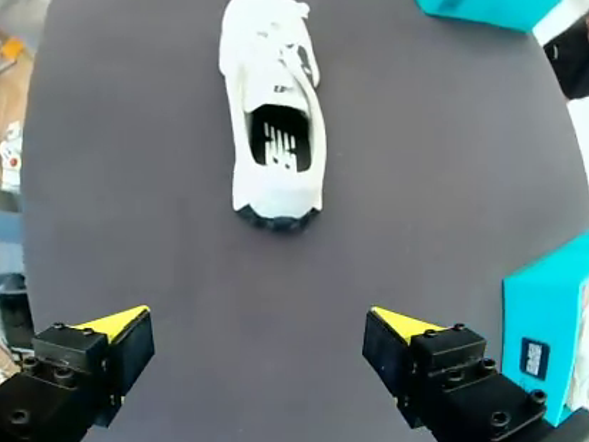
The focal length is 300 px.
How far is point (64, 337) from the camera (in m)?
0.070
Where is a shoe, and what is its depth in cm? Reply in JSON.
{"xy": [270, 67], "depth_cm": 24.8}
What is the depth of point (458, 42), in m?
0.347
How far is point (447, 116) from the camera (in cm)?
33.2
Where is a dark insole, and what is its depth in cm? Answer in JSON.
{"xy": [278, 131], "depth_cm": 25.1}
